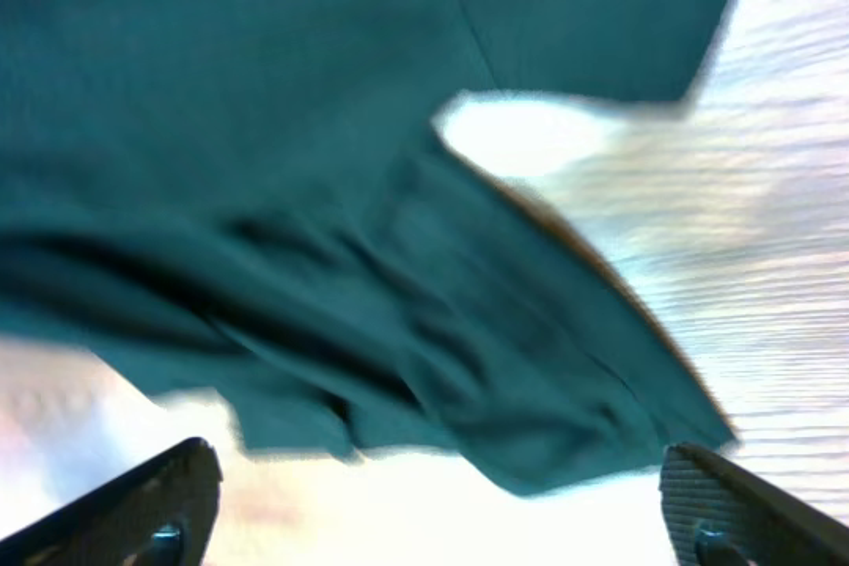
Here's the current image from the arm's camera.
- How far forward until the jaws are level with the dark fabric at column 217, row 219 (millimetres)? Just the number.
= 212
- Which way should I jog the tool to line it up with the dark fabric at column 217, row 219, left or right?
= left
